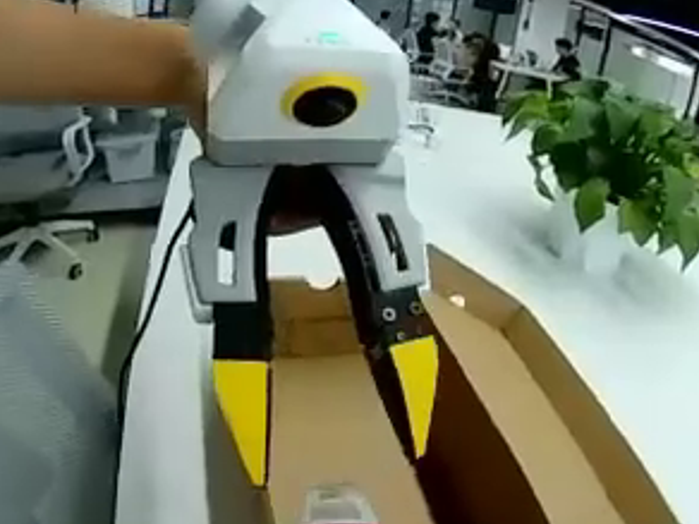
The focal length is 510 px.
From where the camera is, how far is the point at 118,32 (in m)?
0.268

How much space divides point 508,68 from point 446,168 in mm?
5175

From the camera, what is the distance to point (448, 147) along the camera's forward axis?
129.4 cm

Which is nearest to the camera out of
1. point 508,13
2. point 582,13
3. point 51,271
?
point 51,271

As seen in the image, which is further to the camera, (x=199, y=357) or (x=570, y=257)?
(x=570, y=257)

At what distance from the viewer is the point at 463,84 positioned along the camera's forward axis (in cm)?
577.0

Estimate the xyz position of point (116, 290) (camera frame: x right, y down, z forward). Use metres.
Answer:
(-0.976, 0.093, 1.959)

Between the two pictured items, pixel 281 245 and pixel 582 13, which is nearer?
pixel 281 245

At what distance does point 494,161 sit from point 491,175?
0.142m

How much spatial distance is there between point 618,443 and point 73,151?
2065 mm

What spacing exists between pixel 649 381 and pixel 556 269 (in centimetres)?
25.7

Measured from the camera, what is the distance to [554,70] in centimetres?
579.1

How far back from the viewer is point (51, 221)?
86.07 inches

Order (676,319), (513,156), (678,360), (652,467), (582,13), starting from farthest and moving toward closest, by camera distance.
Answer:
1. (582,13)
2. (513,156)
3. (676,319)
4. (678,360)
5. (652,467)

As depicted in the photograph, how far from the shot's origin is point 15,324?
12.09 inches

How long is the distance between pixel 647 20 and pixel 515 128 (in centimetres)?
641.8

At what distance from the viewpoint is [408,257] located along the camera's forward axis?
212 mm

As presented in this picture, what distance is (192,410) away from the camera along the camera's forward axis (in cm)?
40.3

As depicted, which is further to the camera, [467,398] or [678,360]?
[678,360]

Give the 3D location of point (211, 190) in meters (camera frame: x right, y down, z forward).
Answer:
(-0.055, -0.030, 0.199)

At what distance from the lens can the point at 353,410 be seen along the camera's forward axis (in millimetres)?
424

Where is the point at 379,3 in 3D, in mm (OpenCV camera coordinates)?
(407, -3585, 6291)

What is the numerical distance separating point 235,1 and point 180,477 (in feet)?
1.066
